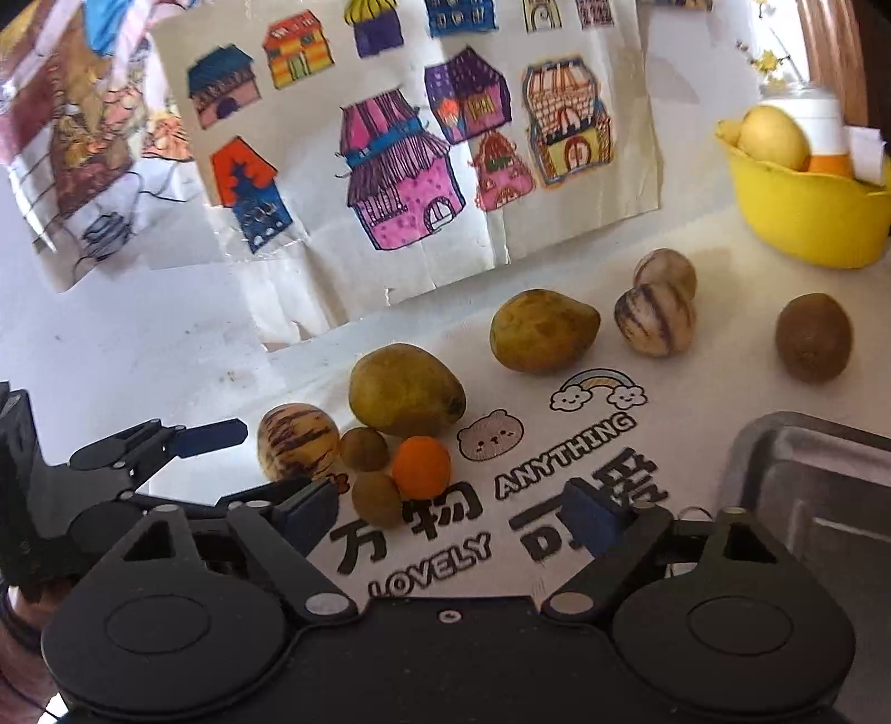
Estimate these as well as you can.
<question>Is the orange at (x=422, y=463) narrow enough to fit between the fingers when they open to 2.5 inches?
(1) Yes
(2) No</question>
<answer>1</answer>
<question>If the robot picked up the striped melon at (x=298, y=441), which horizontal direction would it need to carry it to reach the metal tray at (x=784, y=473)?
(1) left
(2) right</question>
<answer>2</answer>
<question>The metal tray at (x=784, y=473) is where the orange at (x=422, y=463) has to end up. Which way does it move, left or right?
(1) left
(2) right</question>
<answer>2</answer>
